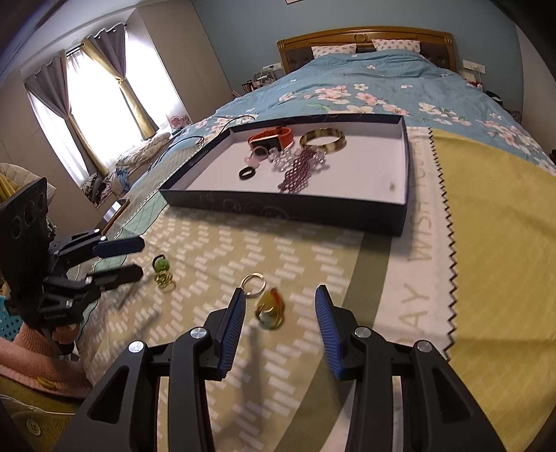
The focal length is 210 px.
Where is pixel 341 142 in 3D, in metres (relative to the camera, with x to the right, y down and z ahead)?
(0.079, -0.124, 0.241)

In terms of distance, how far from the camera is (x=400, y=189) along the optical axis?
17.0cm

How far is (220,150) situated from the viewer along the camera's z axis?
1.134 ft

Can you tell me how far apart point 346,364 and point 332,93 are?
77.4cm

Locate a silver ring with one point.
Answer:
(254, 282)

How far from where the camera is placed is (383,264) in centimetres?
13.3

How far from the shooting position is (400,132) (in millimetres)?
222

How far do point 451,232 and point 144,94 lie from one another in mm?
2905

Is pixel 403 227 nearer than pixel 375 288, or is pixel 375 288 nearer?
pixel 375 288

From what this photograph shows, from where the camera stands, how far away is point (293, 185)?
21.3cm

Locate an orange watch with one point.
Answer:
(271, 136)

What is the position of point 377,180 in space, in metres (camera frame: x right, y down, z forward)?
(0.096, -0.059, 0.187)

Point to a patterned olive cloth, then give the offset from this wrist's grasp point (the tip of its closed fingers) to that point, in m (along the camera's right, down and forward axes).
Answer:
[278,250], offset (-0.002, -0.029, 0.040)

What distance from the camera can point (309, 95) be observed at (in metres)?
0.594

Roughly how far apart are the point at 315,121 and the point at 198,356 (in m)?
0.315

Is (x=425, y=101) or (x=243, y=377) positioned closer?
(x=243, y=377)

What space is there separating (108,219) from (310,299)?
0.445 metres

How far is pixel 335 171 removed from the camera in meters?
0.215

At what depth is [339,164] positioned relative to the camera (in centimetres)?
22.1

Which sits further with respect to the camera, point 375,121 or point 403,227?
point 375,121

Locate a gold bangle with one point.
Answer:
(323, 138)

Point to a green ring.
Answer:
[161, 264]

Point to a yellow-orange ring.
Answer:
[269, 307]
